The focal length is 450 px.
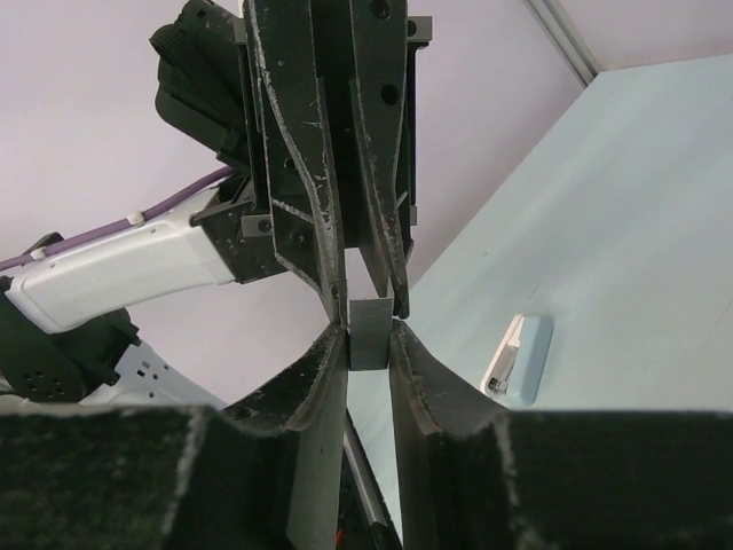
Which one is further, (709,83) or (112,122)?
(112,122)

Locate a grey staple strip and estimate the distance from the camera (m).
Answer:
[369, 335], 0.134 m

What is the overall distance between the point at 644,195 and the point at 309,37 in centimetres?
50.4

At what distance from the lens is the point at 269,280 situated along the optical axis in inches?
31.07

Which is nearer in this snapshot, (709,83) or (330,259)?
(330,259)

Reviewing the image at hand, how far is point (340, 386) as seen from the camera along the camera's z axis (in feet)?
0.36

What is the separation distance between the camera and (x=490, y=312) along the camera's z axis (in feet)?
1.92

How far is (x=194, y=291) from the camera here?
766mm

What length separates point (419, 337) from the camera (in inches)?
26.28

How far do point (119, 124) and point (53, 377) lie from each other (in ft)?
1.33

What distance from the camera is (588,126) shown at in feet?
2.25

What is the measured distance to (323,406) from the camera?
0.08 m

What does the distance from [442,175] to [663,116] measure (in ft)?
1.08

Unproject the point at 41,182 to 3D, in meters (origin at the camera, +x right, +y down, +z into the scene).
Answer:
(-0.481, -0.138, 0.646)

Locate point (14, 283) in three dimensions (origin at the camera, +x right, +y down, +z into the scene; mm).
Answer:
(-292, 5, 361)

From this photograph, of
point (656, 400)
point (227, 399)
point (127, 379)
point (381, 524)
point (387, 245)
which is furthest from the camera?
point (227, 399)

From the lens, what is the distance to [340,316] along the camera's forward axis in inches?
5.49
